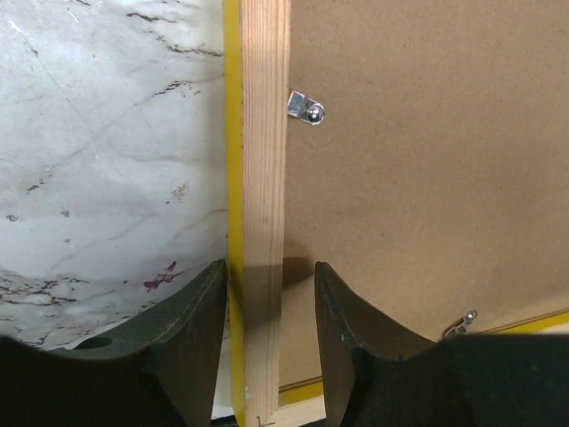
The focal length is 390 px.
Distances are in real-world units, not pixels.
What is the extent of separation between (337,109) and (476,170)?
78mm

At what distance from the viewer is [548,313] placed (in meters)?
0.23

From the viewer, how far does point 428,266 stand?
0.18 meters

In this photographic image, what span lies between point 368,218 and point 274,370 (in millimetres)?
73

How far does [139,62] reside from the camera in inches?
4.70

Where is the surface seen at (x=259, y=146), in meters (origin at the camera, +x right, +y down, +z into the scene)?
(-0.008, -0.021, 0.124)

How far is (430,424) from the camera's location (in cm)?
3.7

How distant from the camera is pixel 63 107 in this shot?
11.6 centimetres

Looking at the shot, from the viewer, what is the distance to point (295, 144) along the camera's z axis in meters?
0.14

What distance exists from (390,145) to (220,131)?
6.8 cm

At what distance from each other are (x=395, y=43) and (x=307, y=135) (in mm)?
48

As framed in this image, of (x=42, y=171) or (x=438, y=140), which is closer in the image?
(x=42, y=171)

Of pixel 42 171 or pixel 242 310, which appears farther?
pixel 242 310

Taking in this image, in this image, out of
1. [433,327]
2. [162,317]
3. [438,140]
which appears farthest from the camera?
[433,327]

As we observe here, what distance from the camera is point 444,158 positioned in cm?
16.8

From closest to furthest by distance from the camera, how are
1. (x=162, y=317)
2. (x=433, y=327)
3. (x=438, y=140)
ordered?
1. (x=162, y=317)
2. (x=438, y=140)
3. (x=433, y=327)

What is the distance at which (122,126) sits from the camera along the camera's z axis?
0.12m

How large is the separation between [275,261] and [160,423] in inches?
2.92

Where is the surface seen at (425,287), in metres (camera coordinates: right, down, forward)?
(0.069, 0.036, 0.188)

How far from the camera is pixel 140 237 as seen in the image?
0.449 feet

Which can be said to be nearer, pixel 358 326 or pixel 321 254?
pixel 358 326

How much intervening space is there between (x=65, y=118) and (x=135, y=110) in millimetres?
20

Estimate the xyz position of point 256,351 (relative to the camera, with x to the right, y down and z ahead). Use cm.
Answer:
(-1.1, 5.3, 14.8)
